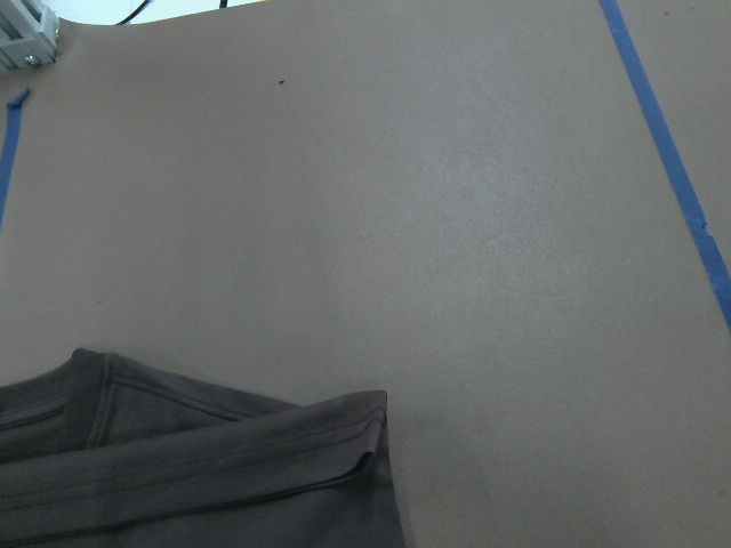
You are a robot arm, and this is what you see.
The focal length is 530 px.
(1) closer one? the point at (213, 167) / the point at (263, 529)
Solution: point at (263, 529)
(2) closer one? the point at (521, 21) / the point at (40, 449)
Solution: point at (40, 449)
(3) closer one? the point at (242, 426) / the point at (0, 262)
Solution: point at (242, 426)
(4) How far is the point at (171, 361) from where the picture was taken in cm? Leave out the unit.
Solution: 28.1
